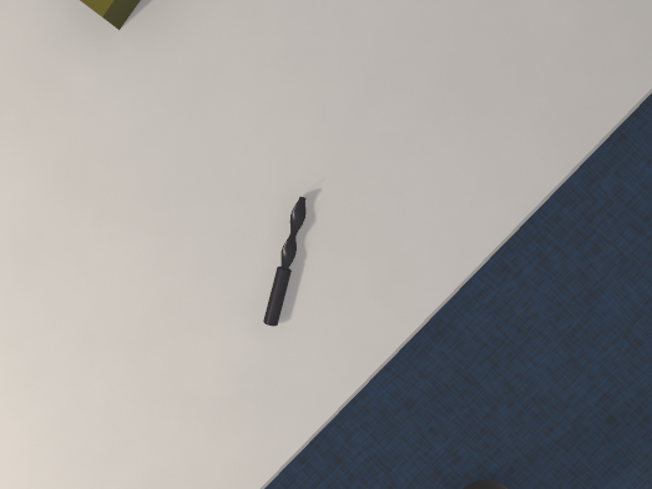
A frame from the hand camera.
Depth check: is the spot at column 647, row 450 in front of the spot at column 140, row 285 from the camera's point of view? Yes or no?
no

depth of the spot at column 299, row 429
approx. 17 inches

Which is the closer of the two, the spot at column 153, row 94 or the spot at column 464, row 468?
the spot at column 153, row 94

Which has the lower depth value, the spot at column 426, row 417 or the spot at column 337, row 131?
the spot at column 337, row 131

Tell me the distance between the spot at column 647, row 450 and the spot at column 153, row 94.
approx. 36 inches

